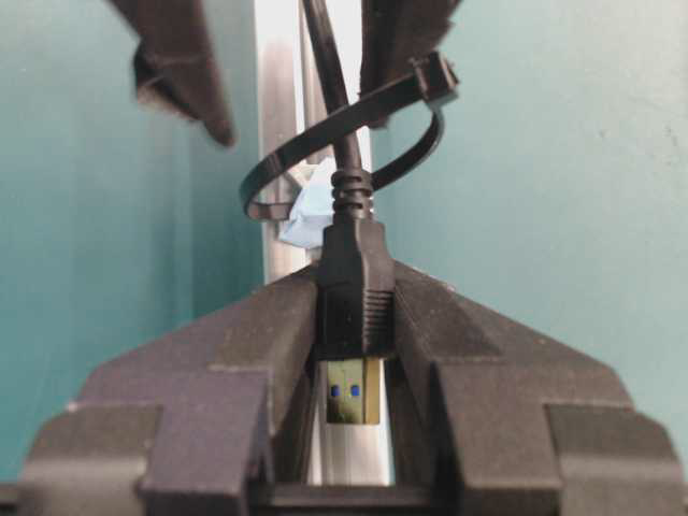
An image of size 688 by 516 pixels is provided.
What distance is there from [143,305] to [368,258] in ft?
0.315

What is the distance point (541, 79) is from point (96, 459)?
197 mm

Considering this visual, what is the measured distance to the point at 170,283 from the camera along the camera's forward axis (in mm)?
201

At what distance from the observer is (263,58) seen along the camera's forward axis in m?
0.185

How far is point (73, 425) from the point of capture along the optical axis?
0.071 meters

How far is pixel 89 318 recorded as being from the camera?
0.648 ft

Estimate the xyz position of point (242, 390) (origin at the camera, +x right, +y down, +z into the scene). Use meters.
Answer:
(-0.010, 0.015, 0.077)

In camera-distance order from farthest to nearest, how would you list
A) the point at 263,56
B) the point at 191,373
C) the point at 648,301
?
the point at 648,301 > the point at 263,56 > the point at 191,373

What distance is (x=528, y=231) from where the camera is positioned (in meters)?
0.216

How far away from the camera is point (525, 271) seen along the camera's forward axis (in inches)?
8.45

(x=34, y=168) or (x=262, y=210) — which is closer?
(x=262, y=210)

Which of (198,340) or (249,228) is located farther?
(249,228)

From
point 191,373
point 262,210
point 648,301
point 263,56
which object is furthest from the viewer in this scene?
point 648,301

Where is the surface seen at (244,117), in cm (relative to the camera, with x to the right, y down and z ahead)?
(-2.7, -4.1, 20.9)

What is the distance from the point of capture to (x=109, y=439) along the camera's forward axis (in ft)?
0.228

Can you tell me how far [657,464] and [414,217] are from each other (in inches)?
5.90

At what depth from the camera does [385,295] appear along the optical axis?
12.6 cm

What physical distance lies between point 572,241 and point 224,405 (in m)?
0.169

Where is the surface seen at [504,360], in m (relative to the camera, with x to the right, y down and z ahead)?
(0.021, 0.013, 0.082)

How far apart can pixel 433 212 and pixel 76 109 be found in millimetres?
113

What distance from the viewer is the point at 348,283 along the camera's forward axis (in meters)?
0.128

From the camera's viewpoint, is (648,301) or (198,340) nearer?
(198,340)

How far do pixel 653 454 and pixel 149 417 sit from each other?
0.052m
